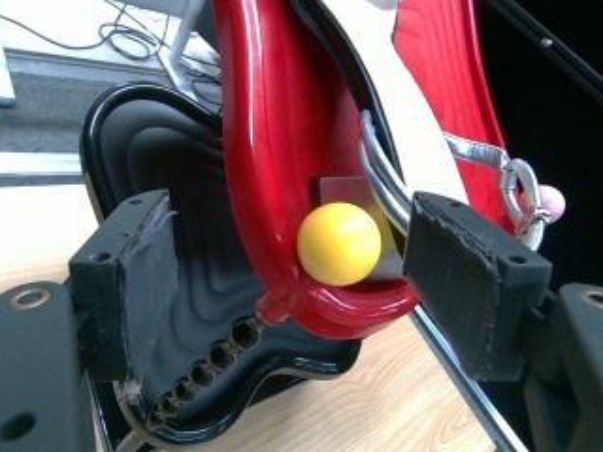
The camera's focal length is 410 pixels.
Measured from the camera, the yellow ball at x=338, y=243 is 14.8 centimetres away.
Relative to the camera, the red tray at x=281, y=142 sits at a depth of 18.2 centimetres.
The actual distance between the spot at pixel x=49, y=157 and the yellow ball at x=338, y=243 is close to 139.1 centimetres.
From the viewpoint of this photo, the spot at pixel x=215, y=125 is 39.3 centimetres away.
